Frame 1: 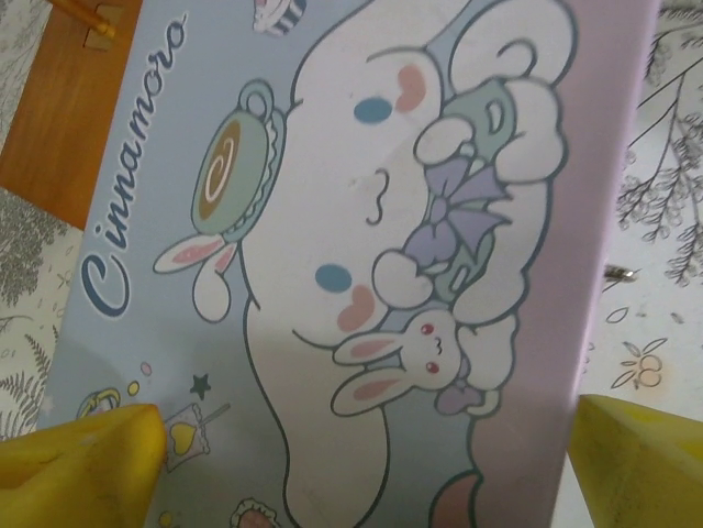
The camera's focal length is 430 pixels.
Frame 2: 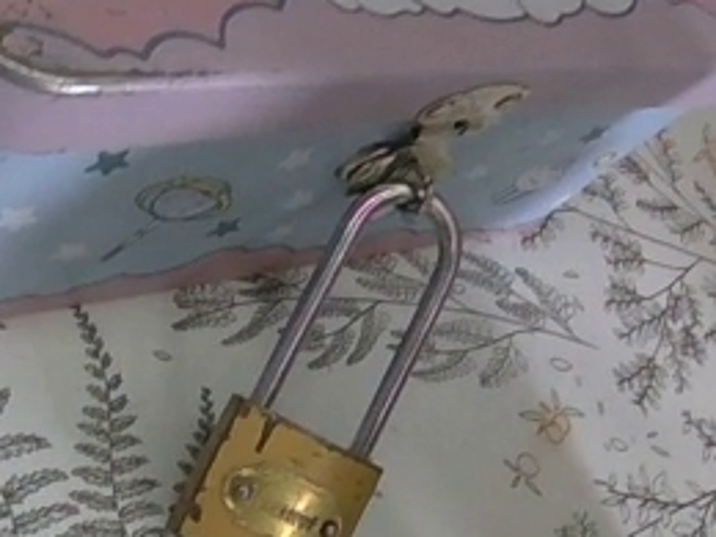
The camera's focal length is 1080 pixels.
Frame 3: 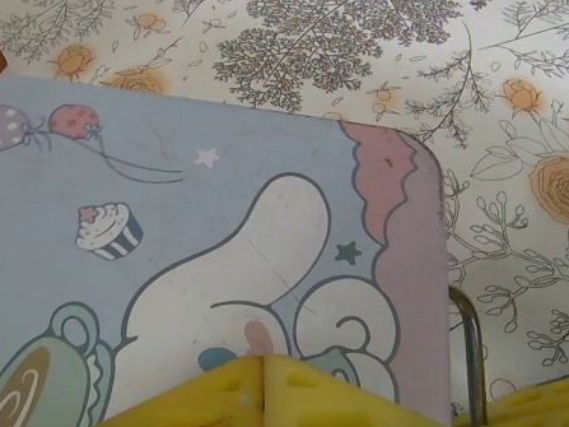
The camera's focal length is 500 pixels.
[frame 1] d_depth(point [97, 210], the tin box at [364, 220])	3.0 cm
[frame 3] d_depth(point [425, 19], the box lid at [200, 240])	15.9 cm
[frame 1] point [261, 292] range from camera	9.1 cm
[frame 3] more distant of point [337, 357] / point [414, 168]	Point [414, 168]
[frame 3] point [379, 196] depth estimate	11.9 cm
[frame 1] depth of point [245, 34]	10.1 cm
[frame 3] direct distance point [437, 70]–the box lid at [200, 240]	18.5 cm
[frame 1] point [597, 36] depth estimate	7.2 cm
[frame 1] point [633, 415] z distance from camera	8.0 cm
